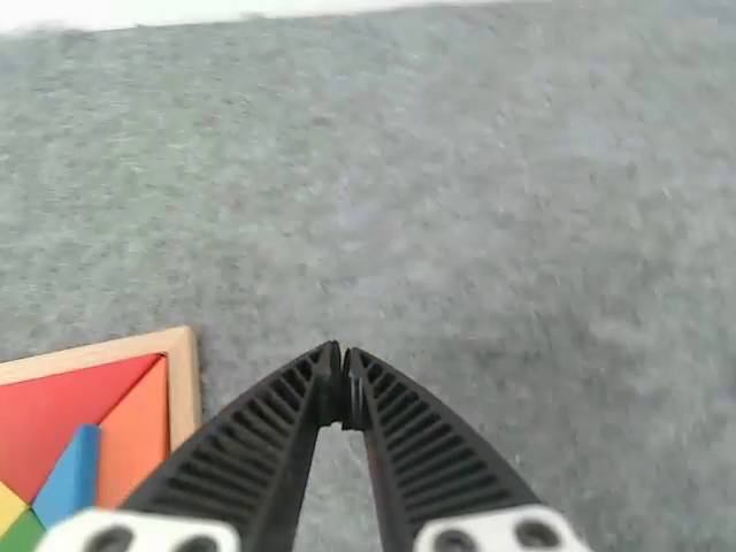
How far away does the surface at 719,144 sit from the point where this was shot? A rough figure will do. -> Around 27cm
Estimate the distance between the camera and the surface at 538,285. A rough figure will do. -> Around 24cm
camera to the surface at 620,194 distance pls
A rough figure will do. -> Around 26cm
